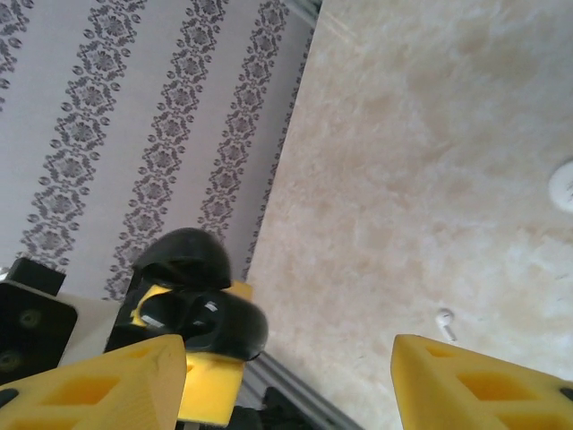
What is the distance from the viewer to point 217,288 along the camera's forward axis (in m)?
0.119

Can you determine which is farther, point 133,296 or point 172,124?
point 172,124

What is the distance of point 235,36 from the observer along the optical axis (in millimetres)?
694

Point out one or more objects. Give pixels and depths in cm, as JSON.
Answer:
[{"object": "black case", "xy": [201, 317], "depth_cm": 11.4}]

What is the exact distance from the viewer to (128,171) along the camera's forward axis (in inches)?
24.03

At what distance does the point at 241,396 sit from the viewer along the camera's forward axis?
2.064 feet

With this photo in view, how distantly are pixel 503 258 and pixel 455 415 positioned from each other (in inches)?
13.90

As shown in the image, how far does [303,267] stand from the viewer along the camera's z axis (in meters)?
0.584

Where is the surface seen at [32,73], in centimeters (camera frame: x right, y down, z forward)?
(-37.4, -21.3, 51.2)

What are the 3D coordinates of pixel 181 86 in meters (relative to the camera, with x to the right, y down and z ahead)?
(-0.194, -0.243, 0.644)

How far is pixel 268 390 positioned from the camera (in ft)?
1.885

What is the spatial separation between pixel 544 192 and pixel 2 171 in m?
0.688

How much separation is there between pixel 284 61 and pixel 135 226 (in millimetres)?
466

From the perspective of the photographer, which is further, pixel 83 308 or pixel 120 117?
pixel 120 117

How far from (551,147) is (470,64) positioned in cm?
15.4

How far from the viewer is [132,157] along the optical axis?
0.611 metres

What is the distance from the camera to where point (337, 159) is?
58.2 centimetres

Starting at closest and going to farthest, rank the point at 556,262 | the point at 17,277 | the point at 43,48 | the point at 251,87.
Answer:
the point at 17,277, the point at 556,262, the point at 43,48, the point at 251,87
